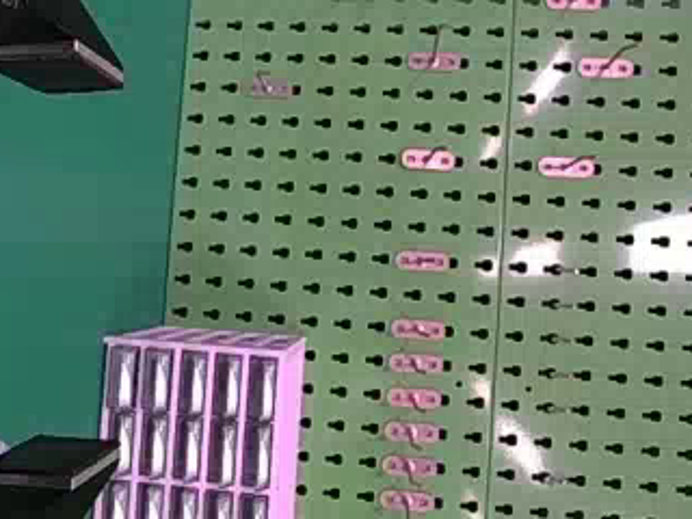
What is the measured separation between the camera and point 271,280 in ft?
2.315

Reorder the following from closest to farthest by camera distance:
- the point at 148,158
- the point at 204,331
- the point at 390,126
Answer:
the point at 148,158 < the point at 204,331 < the point at 390,126

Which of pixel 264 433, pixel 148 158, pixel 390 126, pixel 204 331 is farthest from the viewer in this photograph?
pixel 390 126

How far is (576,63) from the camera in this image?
68.5cm

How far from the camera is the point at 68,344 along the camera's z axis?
498 millimetres

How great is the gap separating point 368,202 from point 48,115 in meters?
0.411

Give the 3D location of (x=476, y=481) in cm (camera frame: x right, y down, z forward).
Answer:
(19.0, 32.2, 67.2)

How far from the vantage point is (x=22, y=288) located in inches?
16.99

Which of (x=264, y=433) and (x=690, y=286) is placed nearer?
(x=264, y=433)

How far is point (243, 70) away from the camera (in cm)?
72.3

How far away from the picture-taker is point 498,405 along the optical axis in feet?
2.211

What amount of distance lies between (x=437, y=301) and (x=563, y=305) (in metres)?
0.182

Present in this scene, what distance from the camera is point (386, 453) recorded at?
0.683m

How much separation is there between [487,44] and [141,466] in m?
0.743

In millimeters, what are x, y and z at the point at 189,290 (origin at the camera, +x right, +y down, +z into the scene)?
(-240, 48, 713)

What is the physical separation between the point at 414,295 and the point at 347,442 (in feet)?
0.790

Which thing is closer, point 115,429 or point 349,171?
point 115,429

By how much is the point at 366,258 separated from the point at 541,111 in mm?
337

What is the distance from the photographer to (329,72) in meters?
0.712

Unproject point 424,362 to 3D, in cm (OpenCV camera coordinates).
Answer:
(11.6, 15.1, 68.3)

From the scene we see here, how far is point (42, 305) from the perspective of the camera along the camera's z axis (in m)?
0.457

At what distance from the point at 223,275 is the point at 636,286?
1.989ft

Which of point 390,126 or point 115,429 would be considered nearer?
point 115,429
